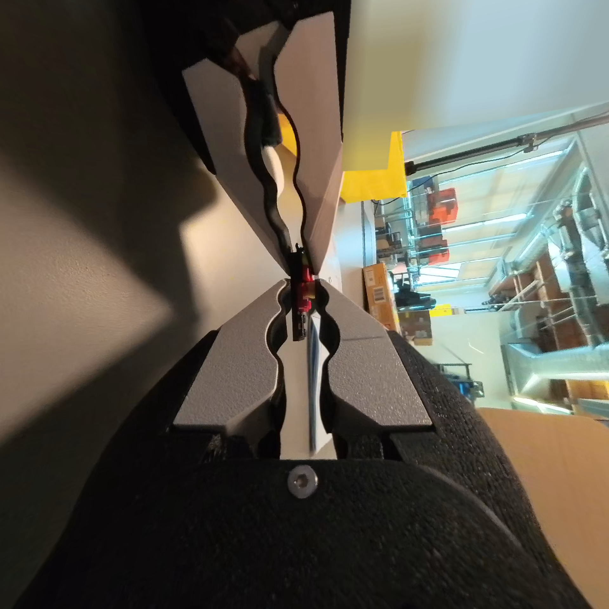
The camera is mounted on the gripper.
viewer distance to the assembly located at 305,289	13.7 cm
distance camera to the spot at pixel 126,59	11.5 cm
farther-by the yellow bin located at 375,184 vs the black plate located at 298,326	22.9 cm
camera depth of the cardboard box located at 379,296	52.1 cm
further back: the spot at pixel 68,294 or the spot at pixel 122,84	the spot at pixel 122,84
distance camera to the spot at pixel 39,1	8.8 cm
